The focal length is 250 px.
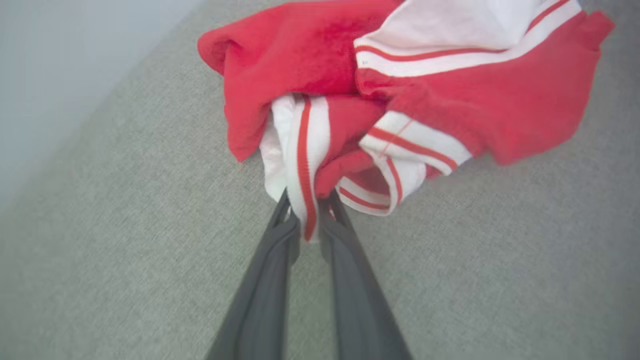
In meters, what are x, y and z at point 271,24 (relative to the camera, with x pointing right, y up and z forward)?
(-0.029, 0.093, 0.151)

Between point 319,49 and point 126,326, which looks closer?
point 319,49

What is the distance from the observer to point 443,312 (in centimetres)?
15.0

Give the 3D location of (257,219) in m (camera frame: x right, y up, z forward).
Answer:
(-0.043, -0.033, 0.174)

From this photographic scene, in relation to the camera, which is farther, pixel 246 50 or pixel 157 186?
pixel 157 186

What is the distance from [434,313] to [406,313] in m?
0.02

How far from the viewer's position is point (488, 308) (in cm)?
15.0

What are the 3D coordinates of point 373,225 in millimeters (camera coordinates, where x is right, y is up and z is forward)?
(38, -35, 165)

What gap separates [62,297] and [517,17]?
1.216 ft

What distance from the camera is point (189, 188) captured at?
0.19 metres

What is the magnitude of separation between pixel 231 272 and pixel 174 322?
0.05m

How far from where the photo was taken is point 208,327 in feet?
0.52

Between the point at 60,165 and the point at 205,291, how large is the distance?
0.20 m

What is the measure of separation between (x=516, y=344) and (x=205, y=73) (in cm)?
31.4

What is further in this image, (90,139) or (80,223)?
(90,139)

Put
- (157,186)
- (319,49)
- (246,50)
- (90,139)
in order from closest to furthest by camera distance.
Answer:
(319,49) → (246,50) → (157,186) → (90,139)

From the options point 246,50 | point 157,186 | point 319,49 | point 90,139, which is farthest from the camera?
point 90,139

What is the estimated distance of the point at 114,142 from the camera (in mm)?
218

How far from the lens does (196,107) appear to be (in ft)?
0.70

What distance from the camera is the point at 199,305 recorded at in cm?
16.2

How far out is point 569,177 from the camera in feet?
0.55

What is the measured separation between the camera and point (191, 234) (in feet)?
0.58

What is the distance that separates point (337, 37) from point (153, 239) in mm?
188
